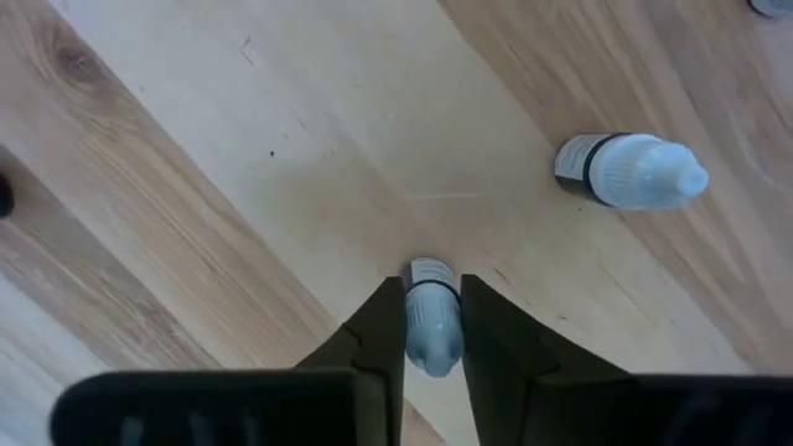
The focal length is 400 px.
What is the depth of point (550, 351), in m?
0.066
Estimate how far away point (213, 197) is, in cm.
12.6
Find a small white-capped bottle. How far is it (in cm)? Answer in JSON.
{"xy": [635, 171], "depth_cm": 8.4}
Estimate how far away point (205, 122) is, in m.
0.121
